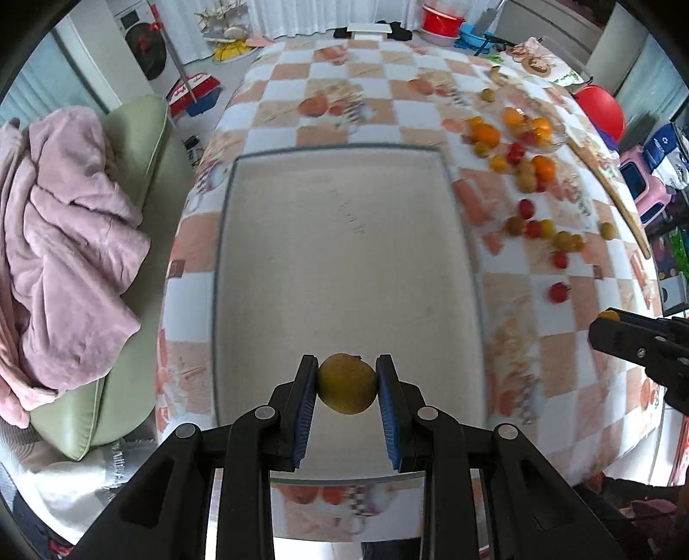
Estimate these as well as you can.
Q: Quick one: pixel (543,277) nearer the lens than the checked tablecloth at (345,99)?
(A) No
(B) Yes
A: (B) Yes
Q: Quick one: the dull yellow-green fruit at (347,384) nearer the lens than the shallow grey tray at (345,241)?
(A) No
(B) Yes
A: (B) Yes
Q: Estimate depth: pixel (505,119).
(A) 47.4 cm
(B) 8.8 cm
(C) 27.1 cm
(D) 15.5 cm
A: (C) 27.1 cm
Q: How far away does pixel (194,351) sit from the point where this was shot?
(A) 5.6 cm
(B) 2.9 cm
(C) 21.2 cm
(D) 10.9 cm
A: (C) 21.2 cm
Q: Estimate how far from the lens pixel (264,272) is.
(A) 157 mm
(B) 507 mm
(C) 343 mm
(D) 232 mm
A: (D) 232 mm
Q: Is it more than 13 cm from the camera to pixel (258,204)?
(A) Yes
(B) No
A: (A) Yes
